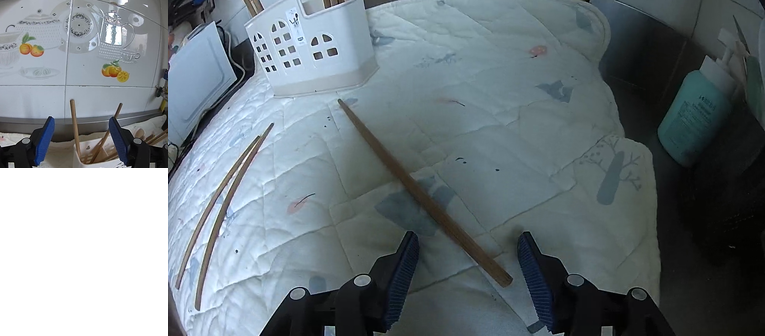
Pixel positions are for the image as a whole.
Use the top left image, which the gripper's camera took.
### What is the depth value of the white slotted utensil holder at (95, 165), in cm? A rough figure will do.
Approx. 17 centimetres

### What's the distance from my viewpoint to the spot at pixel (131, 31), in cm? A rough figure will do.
Approx. 30 centimetres

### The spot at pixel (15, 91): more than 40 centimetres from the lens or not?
Nope

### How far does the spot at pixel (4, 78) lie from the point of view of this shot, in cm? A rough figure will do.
Approx. 25 centimetres

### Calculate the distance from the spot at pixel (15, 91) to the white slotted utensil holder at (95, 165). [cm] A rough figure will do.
Approx. 27 centimetres

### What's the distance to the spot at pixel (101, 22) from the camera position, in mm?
Approx. 271 millimetres

